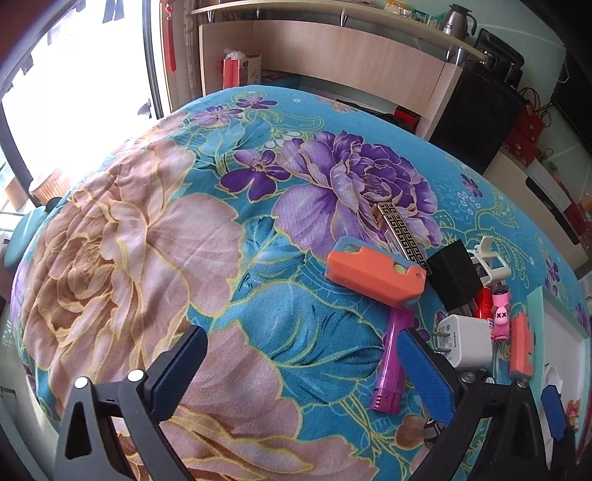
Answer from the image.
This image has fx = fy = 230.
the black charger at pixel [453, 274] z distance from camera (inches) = 6.0
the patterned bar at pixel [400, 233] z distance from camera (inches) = 7.1
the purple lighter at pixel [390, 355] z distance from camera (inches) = 5.1
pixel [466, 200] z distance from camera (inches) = 9.5
